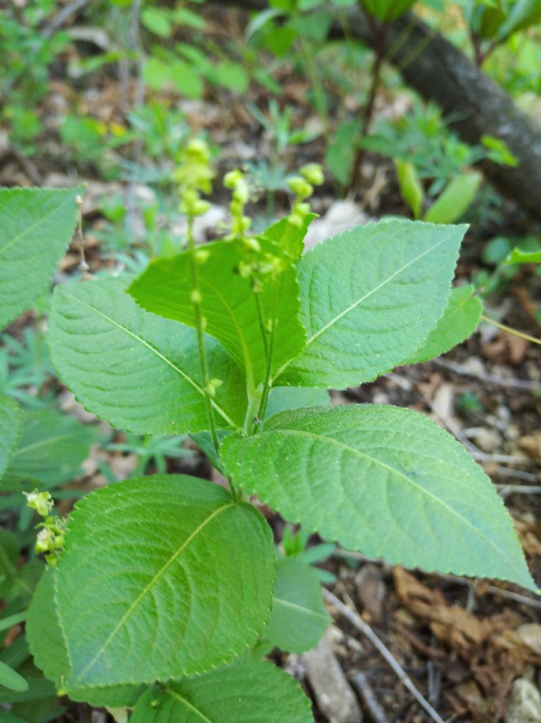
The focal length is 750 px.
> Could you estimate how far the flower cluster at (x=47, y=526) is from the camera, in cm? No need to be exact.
21 cm
